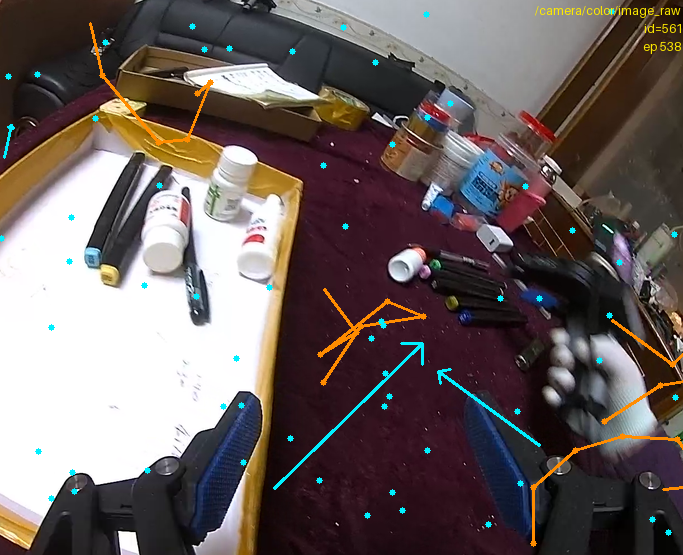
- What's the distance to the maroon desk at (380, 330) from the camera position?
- 289 millimetres
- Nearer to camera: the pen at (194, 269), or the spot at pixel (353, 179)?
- The pen at (194, 269)
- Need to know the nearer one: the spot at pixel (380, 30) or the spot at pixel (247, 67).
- The spot at pixel (247, 67)
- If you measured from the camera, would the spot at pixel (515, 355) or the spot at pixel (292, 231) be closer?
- The spot at pixel (292, 231)
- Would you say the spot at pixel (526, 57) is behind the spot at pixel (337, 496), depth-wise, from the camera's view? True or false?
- True
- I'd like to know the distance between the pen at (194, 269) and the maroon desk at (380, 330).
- 158 millimetres
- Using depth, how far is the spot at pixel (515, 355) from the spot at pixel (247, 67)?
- 616 millimetres
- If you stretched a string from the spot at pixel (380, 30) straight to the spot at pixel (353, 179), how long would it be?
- 1461 millimetres
